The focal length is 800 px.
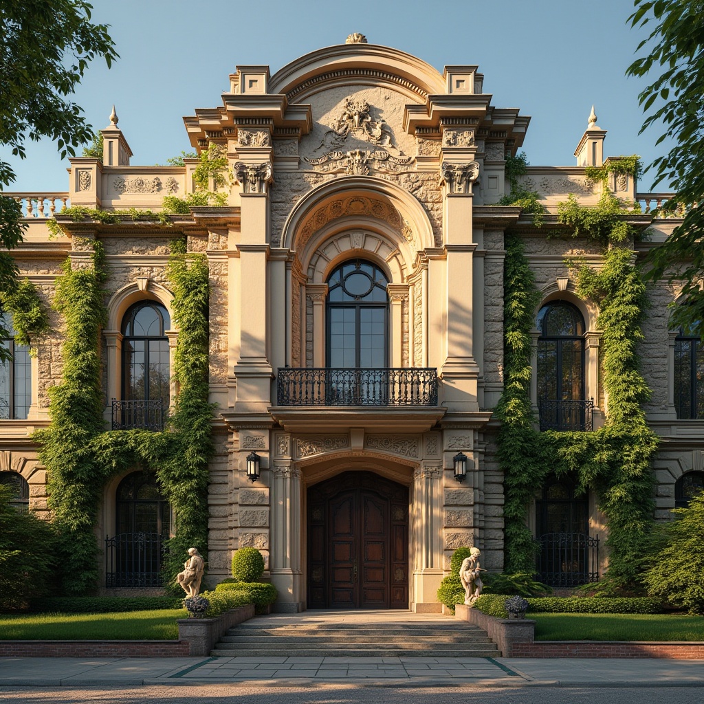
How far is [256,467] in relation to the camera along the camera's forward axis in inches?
756

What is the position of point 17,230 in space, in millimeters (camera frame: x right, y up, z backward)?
(-6189, 2246, -14805)

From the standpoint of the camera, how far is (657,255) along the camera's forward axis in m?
11.5

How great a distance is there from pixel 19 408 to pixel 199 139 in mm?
8961

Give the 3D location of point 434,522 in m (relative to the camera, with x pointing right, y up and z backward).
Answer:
(2.01, -4.12, -19.39)

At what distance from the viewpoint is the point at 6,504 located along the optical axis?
1958 centimetres

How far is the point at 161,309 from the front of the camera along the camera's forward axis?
22234mm

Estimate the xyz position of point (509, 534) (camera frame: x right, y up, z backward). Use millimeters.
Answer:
(3892, -4503, -19734)

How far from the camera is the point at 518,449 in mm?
19859

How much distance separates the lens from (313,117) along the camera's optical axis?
2106cm

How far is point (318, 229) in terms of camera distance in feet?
70.8

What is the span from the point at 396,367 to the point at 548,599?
6.58m

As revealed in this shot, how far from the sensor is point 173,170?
22.1 m

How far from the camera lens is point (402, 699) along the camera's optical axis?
35.9 feet

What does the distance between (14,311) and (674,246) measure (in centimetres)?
1713

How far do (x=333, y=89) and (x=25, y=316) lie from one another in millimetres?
10254

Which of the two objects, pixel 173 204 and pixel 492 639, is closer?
pixel 492 639

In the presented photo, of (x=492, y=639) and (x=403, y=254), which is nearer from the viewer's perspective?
(x=492, y=639)

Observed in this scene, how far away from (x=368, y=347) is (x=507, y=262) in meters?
4.33

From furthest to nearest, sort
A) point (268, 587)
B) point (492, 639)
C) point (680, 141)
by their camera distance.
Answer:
1. point (268, 587)
2. point (492, 639)
3. point (680, 141)

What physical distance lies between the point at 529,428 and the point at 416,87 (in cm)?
932

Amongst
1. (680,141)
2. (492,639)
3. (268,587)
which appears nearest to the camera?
(680,141)
